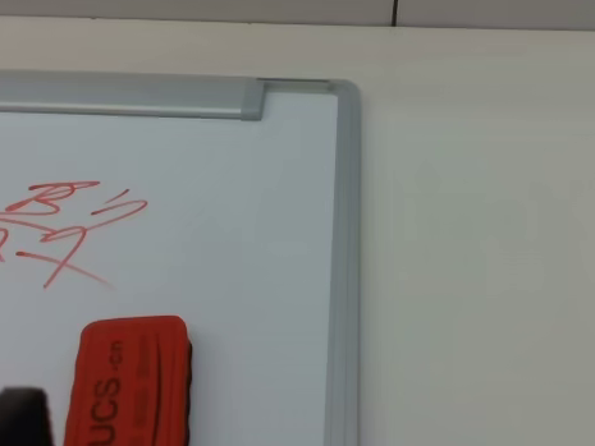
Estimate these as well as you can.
Question: how far apart the point at (566, 187) and the eraser at (123, 417)
Answer: 13.0 inches.

Question: Looking at this photo, is the eraser at (123, 417) or the point at (225, 122) farther from where the picture was taken?
Answer: The point at (225, 122).

Question: Camera-to-point at (544, 295) range?
Answer: 18.6 inches.

